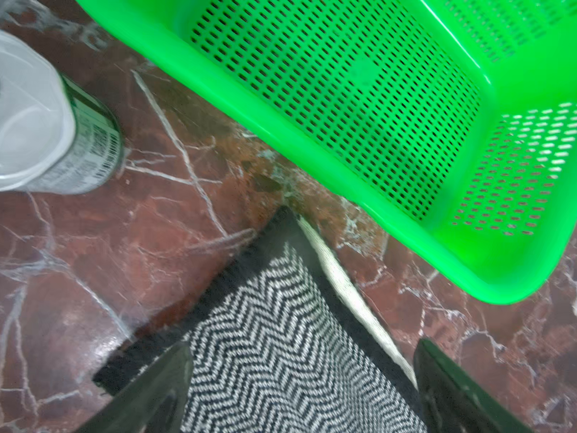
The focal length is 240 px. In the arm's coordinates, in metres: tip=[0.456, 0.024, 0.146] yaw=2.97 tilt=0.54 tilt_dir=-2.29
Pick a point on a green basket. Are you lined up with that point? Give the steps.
Green basket: pixel (444, 109)
Where the gripper would land: (261, 276)
Gap right in the image ~ 0.199 m
Gap up in the image ~ 0.155 m
Image right, in the arm's axes = (cos(yaw), sin(yaw)) = (cos(2.97), sin(2.97)) = (-0.985, 0.171)
Image up, in the arm's axes = (-sin(yaw), cos(yaw)) = (-0.171, -0.985)
Move = gap right * image right + gap up * image up = 0.199 * (-0.985, 0.171) + 0.155 * (-0.171, -0.985) = (-0.223, -0.119) m
New position = tip + move = (0.456, 0.024) + (-0.223, -0.119) = (0.233, -0.095) m
Length of the move = sqrt((-0.223)**2 + (-0.119)**2) = 0.253 m
Lined up (within 0.02 m)? 0.253 >= 0.02, so no
